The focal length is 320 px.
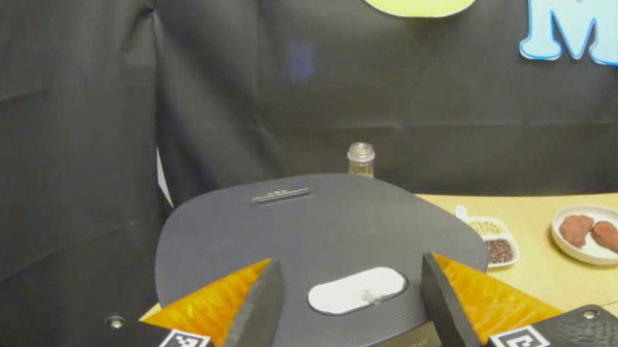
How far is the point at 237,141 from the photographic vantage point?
32.83 inches

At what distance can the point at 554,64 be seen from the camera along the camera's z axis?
540mm

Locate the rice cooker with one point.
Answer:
(321, 273)

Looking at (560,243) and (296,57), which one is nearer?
(560,243)

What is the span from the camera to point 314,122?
2.484 ft

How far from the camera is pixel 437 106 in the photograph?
26.31 inches

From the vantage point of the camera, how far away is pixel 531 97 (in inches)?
23.38

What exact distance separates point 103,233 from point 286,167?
55.6cm

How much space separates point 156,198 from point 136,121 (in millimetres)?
255

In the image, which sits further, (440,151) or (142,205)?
(142,205)

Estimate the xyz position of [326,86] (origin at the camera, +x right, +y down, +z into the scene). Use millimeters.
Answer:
(39, -234, 711)

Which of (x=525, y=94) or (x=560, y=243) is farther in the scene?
(x=525, y=94)

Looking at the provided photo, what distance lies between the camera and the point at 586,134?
0.578 metres

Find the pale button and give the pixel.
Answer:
(357,290)

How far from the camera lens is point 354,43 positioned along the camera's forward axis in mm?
650

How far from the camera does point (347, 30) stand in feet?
2.103

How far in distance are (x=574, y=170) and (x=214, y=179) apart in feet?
3.429

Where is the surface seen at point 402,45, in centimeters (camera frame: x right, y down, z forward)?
(20.9, -33.1, 62.6)

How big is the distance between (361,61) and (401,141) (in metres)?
0.239
